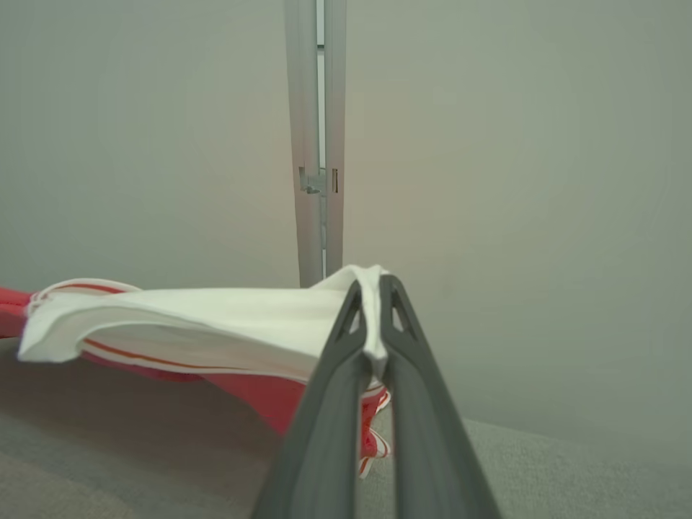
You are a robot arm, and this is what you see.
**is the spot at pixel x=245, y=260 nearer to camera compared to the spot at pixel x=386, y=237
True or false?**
False.

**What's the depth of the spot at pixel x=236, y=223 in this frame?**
Around 58.7 cm.

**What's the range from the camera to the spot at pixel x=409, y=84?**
About 43.6 cm from the camera.

